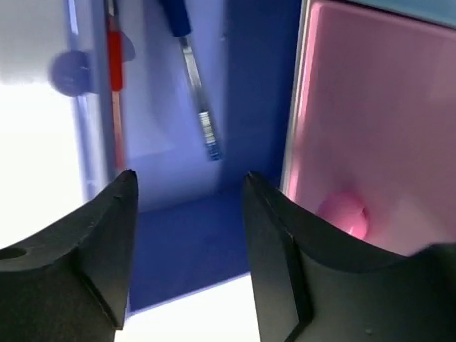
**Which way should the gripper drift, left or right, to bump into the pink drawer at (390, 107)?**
Right.

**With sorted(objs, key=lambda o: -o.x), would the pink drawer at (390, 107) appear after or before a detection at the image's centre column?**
Before.

